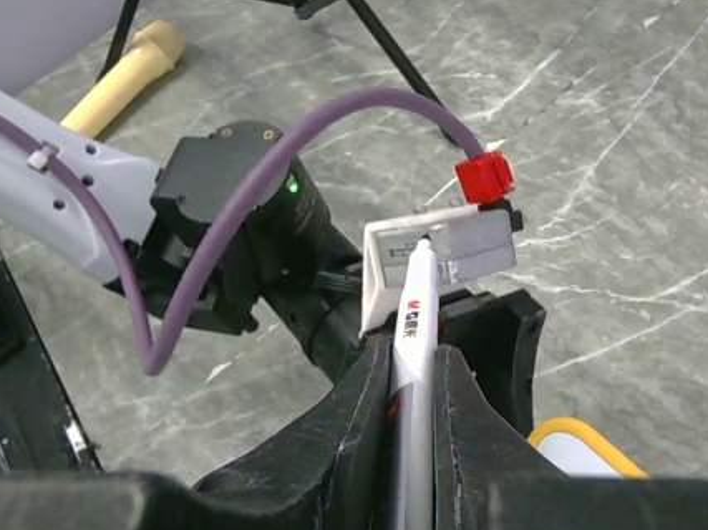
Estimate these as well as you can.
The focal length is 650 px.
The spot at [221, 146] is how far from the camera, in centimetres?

about 30.3 cm

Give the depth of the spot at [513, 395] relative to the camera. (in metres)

about 0.304 m

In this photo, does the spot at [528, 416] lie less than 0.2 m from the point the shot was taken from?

no

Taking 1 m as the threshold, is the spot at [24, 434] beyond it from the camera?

no

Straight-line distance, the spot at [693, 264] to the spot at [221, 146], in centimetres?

about 34.7 cm

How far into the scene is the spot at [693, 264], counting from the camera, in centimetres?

about 45.3 cm

